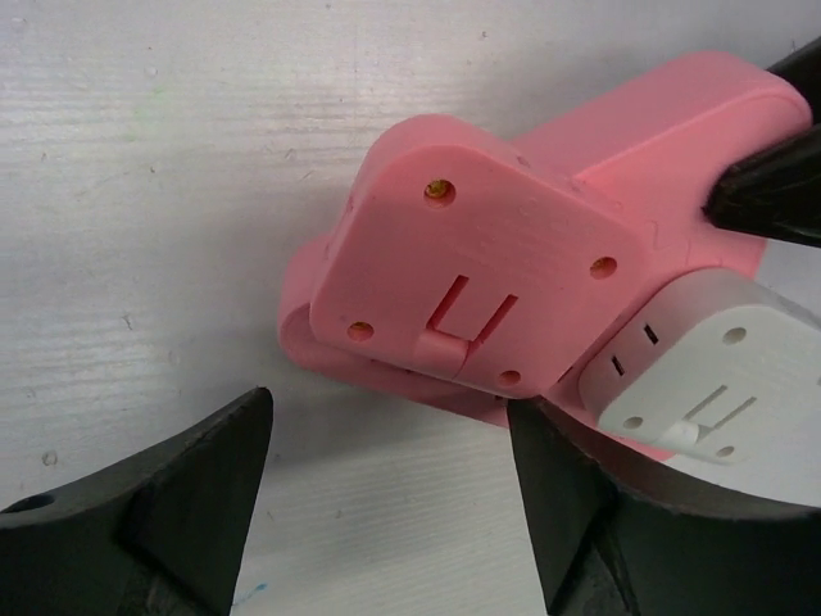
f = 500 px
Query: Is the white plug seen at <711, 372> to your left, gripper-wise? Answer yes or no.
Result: no
